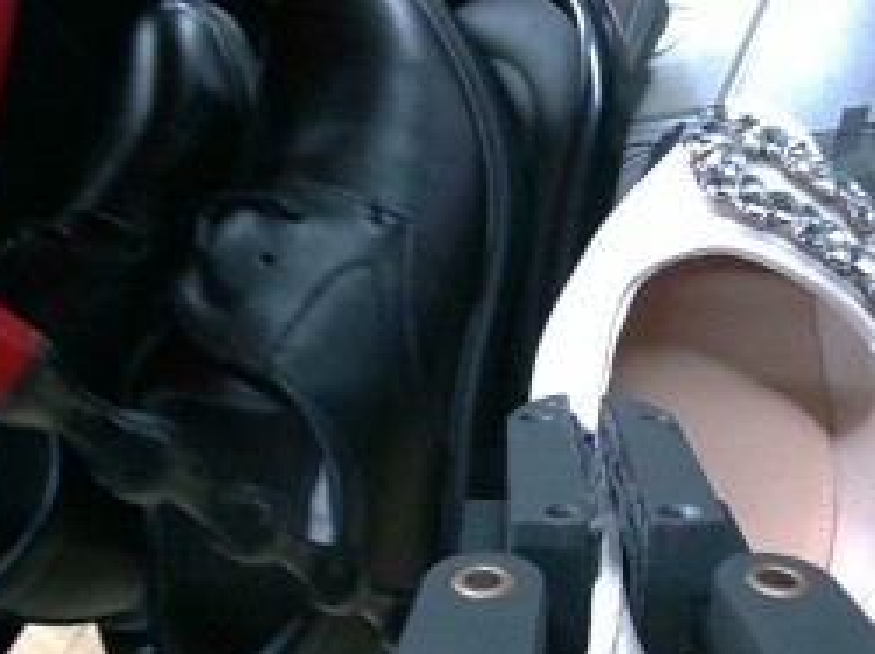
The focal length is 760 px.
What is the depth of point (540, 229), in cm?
25.9
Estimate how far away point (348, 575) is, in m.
0.175
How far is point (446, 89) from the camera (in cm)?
25.9
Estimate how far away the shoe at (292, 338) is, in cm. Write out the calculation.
True span: about 9.3 cm
Endpoints: (173, 313), (484, 380)
Span in the image = sqrt((484 - 173)^2 + (380 - 313)^2) = 318 px
Distance from the camera = focal length * true span / span in the image = 760 * 9.3 / 318 = 22.2 cm
